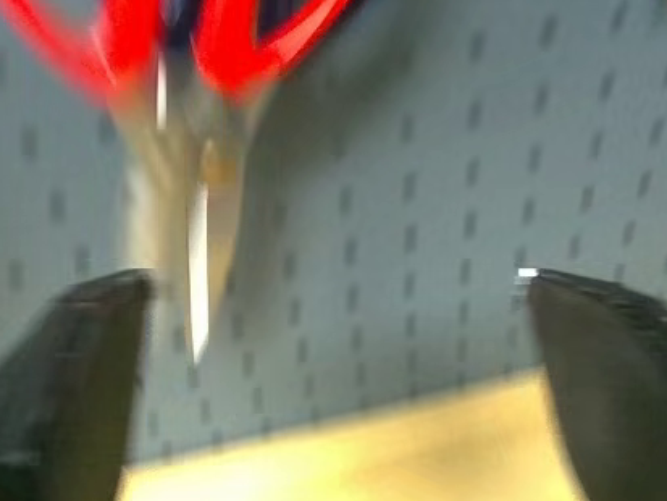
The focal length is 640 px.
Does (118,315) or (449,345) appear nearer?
(118,315)

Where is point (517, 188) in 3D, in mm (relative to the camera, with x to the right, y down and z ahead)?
(69, -23, 244)

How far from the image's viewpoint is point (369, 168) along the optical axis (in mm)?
222

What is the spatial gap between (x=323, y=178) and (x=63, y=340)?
5.92 inches

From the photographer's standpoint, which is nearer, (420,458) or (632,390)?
(632,390)

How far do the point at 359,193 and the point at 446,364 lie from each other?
0.111m

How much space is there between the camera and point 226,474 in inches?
11.39

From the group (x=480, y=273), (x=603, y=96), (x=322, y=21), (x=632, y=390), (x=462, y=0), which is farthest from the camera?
(x=480, y=273)

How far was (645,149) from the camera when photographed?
247mm

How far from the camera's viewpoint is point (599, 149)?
0.793ft

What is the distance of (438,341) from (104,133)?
0.172 metres

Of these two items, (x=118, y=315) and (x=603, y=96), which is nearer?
(x=118, y=315)

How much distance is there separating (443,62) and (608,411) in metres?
0.142

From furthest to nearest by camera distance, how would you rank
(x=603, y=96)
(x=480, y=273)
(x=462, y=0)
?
1. (x=480, y=273)
2. (x=603, y=96)
3. (x=462, y=0)

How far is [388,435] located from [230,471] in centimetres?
7.5

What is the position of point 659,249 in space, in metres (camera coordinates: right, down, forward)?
(0.142, 0.000, 0.285)

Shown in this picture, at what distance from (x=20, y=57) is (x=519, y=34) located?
151mm

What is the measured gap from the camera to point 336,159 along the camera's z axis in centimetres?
21.5

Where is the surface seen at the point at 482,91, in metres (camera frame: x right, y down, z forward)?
(0.049, -0.053, 0.213)

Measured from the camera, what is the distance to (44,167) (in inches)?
7.57

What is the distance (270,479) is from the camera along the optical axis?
11.27 inches

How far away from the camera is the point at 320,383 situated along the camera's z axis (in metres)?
0.288

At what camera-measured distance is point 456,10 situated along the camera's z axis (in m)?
0.193
